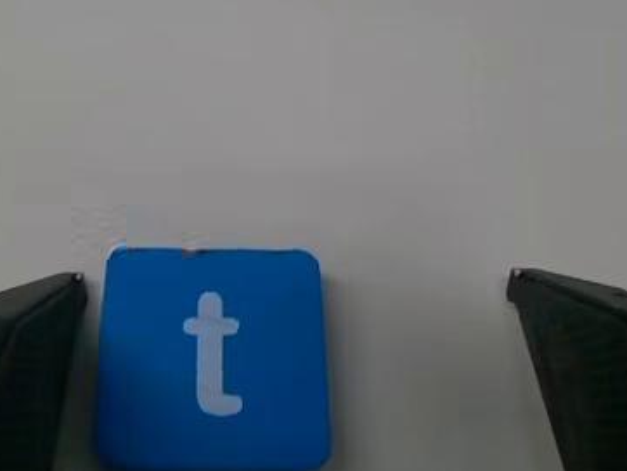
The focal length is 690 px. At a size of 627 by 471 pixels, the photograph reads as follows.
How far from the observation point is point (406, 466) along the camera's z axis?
0.324 feet

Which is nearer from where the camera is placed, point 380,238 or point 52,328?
point 52,328

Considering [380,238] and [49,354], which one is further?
[380,238]

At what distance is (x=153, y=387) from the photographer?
0.300 ft

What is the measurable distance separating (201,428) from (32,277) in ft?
0.108

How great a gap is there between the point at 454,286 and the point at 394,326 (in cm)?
1.6

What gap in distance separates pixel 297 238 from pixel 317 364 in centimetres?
1.9

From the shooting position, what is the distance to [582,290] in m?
0.087

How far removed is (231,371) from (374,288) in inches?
0.98

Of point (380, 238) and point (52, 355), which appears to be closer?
point (52, 355)

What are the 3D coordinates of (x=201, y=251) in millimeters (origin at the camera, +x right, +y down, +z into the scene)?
(-17, 3, 104)

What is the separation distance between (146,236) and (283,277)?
21 millimetres

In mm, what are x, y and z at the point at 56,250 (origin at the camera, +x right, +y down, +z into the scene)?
(-38, 2, 97)

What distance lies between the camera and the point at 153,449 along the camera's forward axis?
0.088 m

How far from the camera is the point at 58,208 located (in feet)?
0.327

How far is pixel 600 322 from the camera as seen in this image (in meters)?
0.082

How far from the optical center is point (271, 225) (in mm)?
100

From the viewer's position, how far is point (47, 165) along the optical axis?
4.04 inches

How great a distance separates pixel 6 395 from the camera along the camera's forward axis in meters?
0.067

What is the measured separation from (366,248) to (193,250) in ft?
0.089

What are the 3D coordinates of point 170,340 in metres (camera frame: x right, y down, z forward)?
(-0.020, 0.015, 0.095)
